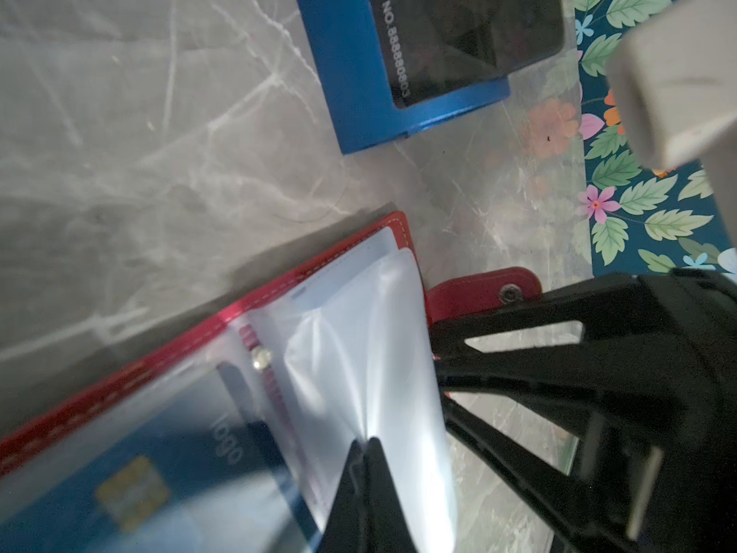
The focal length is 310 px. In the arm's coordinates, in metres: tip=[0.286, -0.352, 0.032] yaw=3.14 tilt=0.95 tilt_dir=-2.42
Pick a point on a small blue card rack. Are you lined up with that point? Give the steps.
Small blue card rack: at (403, 72)
Going straight down, the gripper lands at: (335, 435)
Offset right in the picture ≈ 0.001 m
Offset up in the picture ≈ 0.111 m
Picture right, in the arm's axes = (cos(yaw), sin(yaw)) = (cos(3.14), sin(3.14)) = (-1.000, 0.002)
Picture up, in the arm's axes = (-sin(yaw), cos(yaw)) = (-0.002, -1.000)
Move = offset right · picture right + offset up · picture up = 0.001 · (-1.000, 0.002) + 0.111 · (-0.002, -1.000) = (-0.001, -0.111) m
New position = tip + move = (0.286, -0.352) + (-0.001, -0.111) = (0.285, -0.463) m
Distance to move = √((-0.001)² + (-0.111)²) = 0.111 m
Lined up (within 0.02 m)? 0.111 ≥ 0.02, so no
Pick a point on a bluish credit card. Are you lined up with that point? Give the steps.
Bluish credit card: at (136, 478)
Going straight down, the gripper lands at: (335, 435)
Offset right in the picture ≈ -0.057 m
Offset up in the picture ≈ 0.009 m (measured parallel to the ground, though from here the point appears below the landing spot)
Picture right, in the arm's axes = (cos(yaw), sin(yaw)) = (cos(3.14), sin(3.14)) = (-1.000, 0.002)
Picture up, in the arm's axes = (-sin(yaw), cos(yaw)) = (-0.002, -1.000)
Move = offset right · picture right + offset up · picture up = -0.057 · (-1.000, 0.002) + 0.009 · (-0.002, -1.000) = (0.057, -0.009) m
New position = tip + move = (0.286, -0.352) + (0.057, -0.009) = (0.343, -0.361) m
Distance to move = √(0.057² + (-0.009)²) = 0.058 m
Lined up (within 0.02 m)? 0.058 ≥ 0.02, so no
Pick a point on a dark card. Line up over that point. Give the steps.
Dark card: at (460, 42)
Going straight down, the gripper lands at: (335, 435)
Offset right in the picture ≈ 0.012 m
Offset up in the picture ≈ 0.118 m
Picture right, in the arm's axes = (cos(yaw), sin(yaw)) = (cos(3.14), sin(3.14)) = (-1.000, 0.002)
Picture up, in the arm's axes = (-sin(yaw), cos(yaw)) = (-0.002, -1.000)
Move = offset right · picture right + offset up · picture up = 0.012 · (-1.000, 0.002) + 0.118 · (-0.002, -1.000) = (-0.012, -0.118) m
New position = tip + move = (0.286, -0.352) + (-0.012, -0.118) = (0.274, -0.470) m
Distance to move = √((-0.012)² + (-0.118)²) = 0.119 m
Already lined up (within 0.02 m)? 0.119 ≥ 0.02, so no
